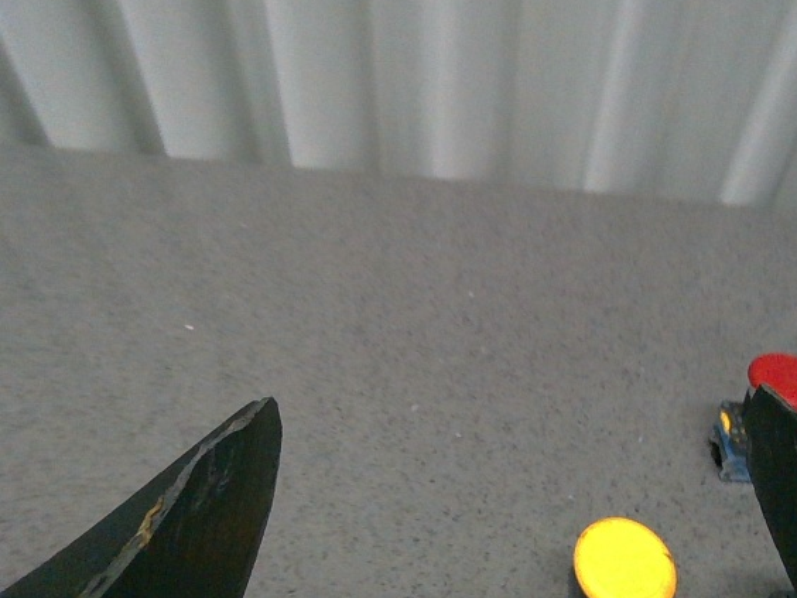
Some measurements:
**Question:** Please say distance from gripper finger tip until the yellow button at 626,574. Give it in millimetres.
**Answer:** approx 152 millimetres

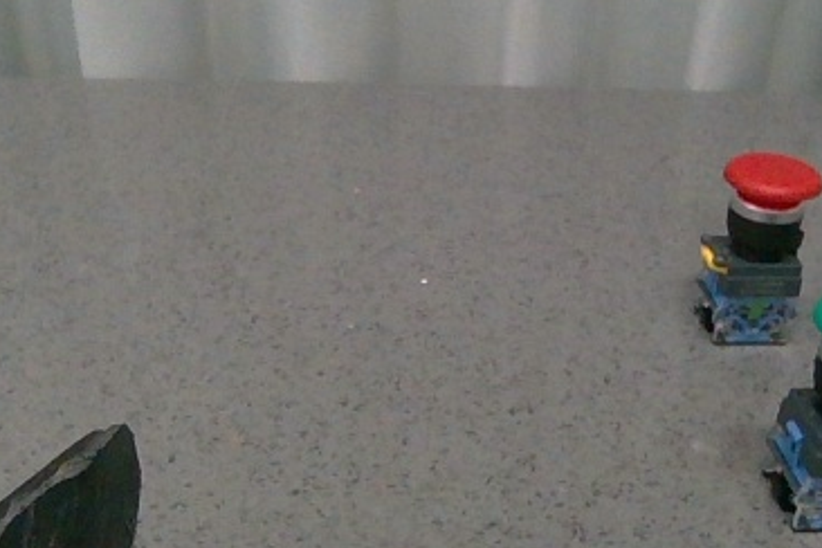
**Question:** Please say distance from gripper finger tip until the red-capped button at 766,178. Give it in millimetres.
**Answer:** approx 292 millimetres

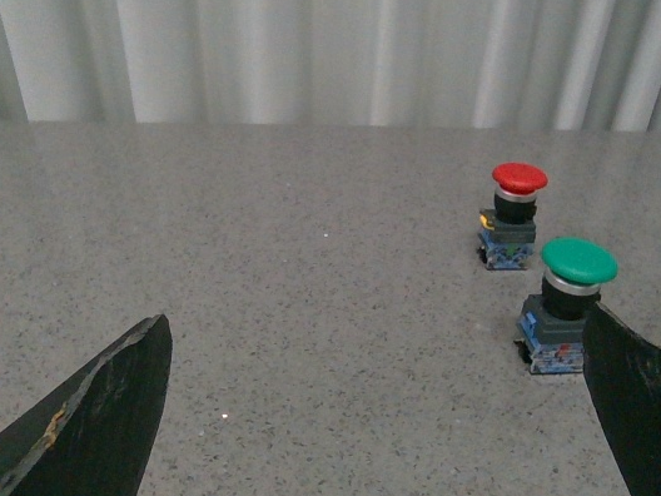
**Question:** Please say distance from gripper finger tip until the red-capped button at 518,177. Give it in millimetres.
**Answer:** approx 290 millimetres

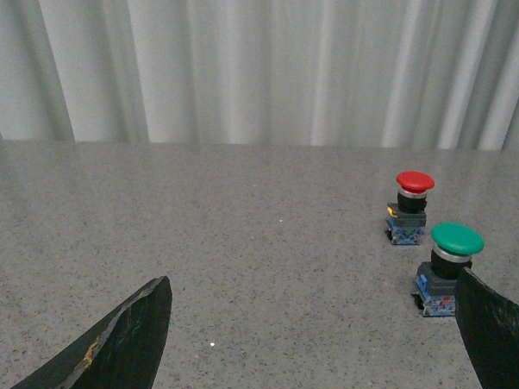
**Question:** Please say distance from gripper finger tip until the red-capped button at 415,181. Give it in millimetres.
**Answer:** approx 291 millimetres

